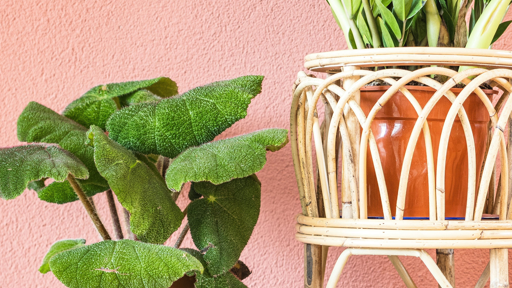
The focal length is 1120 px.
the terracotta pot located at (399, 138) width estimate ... 5.6 inches
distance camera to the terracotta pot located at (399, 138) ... 47.1 inches
